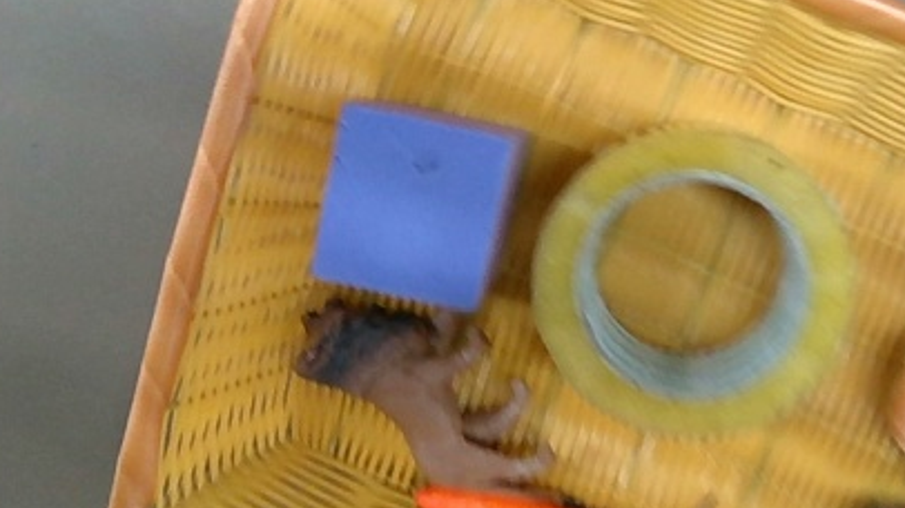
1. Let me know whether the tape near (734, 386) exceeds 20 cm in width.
no
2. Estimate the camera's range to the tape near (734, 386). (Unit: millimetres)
312 mm
